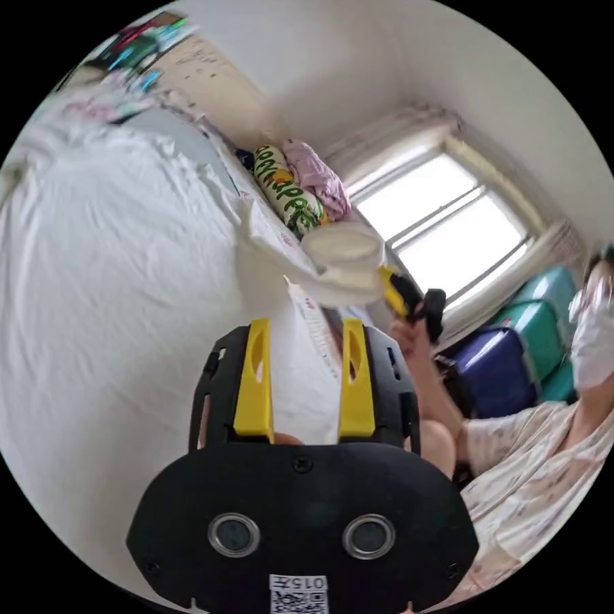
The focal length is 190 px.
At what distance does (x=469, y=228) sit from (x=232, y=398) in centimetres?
241.3

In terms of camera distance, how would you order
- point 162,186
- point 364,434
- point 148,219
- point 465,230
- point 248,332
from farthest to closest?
point 465,230, point 162,186, point 148,219, point 248,332, point 364,434

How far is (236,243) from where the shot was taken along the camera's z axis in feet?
1.286

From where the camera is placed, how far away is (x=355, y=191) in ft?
6.439

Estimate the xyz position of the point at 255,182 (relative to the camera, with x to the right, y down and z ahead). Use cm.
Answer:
(-45.4, -109.3, 144.0)

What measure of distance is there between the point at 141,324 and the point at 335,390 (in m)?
0.414

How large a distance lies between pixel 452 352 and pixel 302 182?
165.5 centimetres

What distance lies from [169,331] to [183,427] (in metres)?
0.097

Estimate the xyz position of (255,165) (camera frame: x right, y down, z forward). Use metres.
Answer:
(-0.509, -1.399, 1.541)

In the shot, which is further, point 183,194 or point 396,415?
point 183,194

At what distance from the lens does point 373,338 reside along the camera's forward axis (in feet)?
0.323

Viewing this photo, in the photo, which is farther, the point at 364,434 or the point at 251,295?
the point at 251,295

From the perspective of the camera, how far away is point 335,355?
63.5 centimetres

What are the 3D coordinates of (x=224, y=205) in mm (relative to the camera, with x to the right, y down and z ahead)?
(-222, -275, 448)

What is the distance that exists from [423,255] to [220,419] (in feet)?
6.924

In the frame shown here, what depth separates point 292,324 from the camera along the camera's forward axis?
435mm

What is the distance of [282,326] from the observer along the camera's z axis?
385mm

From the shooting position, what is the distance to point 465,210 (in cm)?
150.0

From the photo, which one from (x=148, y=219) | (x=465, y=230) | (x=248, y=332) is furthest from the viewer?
(x=465, y=230)

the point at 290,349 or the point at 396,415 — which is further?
the point at 290,349

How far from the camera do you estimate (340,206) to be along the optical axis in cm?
160.7

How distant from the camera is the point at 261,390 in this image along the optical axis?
73 mm

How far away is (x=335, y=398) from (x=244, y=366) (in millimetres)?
381
